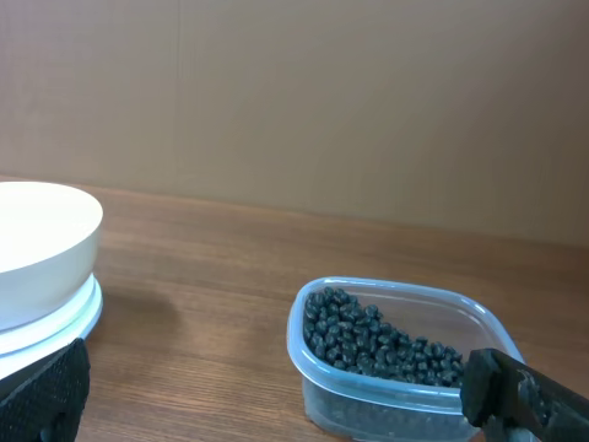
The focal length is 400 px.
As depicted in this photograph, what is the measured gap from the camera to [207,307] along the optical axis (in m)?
0.40

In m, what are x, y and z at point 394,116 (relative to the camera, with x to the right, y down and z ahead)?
(0.143, -0.150, 0.572)

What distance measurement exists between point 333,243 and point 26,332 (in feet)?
1.22

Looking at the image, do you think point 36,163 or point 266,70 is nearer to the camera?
point 266,70

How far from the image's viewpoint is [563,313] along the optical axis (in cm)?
46.2

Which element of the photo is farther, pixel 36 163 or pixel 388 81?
pixel 36 163

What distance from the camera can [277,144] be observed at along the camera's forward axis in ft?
1.97

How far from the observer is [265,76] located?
561mm

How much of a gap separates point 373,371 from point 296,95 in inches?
16.30

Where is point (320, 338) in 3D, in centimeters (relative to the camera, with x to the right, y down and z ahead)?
(1.8, 8.2, 27.9)

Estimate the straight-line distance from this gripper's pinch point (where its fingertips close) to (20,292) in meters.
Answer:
0.25

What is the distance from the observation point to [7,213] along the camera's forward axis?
368 millimetres

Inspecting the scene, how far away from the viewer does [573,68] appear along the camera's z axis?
53.2cm

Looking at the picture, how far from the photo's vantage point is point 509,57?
531mm

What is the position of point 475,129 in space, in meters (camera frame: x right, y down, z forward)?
(0.258, -0.131, 0.573)

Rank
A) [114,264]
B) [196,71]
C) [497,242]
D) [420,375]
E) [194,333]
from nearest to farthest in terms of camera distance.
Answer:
[420,375] → [194,333] → [114,264] → [196,71] → [497,242]

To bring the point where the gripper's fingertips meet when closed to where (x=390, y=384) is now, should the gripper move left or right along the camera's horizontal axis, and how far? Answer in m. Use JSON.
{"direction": "right", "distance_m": 0.061}

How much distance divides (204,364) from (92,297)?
0.378 ft

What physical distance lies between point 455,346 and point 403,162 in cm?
32.7

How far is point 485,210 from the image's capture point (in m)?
0.62

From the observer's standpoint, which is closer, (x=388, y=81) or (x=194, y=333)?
(x=194, y=333)

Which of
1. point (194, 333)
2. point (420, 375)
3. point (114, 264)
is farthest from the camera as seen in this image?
point (114, 264)

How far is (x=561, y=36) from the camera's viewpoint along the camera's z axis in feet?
1.70

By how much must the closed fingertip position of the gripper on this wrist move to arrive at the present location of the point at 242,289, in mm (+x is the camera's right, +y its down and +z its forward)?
(-54, 40, 340)

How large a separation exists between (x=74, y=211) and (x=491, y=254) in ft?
1.76

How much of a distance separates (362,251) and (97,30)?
48.2cm

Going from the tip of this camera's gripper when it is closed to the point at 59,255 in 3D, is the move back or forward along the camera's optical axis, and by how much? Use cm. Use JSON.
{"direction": "forward", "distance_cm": 18.2}
